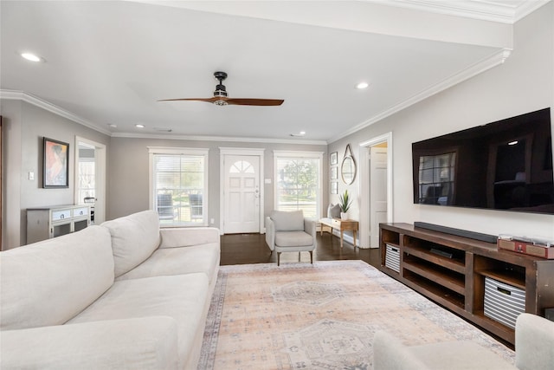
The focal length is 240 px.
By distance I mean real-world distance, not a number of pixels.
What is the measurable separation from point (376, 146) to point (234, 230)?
148 inches

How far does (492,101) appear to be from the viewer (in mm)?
2252

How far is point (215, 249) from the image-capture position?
8.79ft

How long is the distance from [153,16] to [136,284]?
1928mm

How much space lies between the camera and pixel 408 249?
283 centimetres

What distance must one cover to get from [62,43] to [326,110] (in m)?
3.20

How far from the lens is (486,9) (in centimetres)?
193

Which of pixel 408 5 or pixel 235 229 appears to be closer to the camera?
pixel 408 5

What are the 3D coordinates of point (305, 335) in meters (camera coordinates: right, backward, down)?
(0.23, -1.87, 1.19)

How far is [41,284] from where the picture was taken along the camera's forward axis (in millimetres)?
1075

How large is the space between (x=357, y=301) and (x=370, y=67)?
2.40 m

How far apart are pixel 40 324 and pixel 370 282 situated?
2924 millimetres

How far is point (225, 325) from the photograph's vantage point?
2.01 meters

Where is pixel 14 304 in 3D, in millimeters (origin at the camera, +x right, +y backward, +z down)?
(-1054, -955, 479)

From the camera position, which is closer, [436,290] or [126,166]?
[436,290]

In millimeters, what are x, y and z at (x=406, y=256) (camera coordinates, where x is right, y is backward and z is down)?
(1584, -2914, 869)

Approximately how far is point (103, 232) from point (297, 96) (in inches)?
105

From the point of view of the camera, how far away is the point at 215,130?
514 cm

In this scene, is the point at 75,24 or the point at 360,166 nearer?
the point at 75,24

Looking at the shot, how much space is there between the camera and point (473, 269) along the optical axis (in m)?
2.02

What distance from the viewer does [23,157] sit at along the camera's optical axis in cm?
329

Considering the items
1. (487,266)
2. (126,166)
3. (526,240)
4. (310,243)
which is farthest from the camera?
(126,166)

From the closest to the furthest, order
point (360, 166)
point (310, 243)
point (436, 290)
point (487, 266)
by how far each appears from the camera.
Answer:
point (487, 266), point (436, 290), point (310, 243), point (360, 166)
